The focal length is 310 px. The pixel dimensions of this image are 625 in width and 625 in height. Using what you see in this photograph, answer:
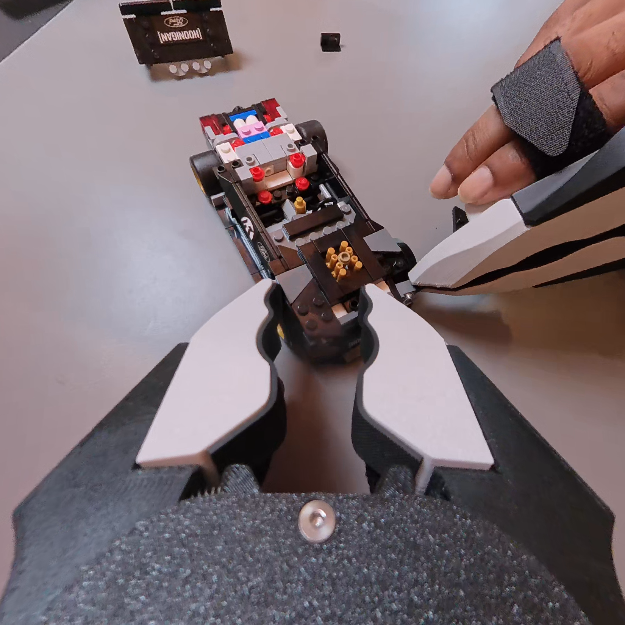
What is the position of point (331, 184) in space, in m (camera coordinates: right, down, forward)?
(0.011, -0.072, 0.171)

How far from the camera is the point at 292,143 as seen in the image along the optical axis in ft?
0.563

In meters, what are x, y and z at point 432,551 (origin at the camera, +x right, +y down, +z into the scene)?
(0.018, 0.036, 0.045)

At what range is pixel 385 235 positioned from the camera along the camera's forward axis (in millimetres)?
155

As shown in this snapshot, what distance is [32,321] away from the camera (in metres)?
0.155

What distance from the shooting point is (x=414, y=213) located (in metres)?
0.200

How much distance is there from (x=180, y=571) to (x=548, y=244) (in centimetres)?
14.6

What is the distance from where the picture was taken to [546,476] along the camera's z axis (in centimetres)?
5.8

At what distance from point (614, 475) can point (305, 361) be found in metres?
0.168

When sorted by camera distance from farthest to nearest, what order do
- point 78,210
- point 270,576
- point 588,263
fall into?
point 78,210 → point 588,263 → point 270,576

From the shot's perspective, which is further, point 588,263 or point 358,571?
point 588,263

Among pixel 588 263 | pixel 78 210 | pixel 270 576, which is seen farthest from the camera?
pixel 78 210

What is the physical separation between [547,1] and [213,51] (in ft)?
1.197

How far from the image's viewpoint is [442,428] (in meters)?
0.068

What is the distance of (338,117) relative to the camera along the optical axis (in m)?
0.225

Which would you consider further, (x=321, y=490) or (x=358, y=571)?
(x=321, y=490)

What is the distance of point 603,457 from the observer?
15.4 centimetres

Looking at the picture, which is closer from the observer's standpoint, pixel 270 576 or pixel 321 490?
pixel 270 576

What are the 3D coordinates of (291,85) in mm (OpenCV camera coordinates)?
(-15, -174, 232)

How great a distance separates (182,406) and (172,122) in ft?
0.692

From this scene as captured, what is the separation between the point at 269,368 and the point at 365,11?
1.161 feet

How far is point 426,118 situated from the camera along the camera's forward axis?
0.233 metres

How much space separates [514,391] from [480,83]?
25.9cm
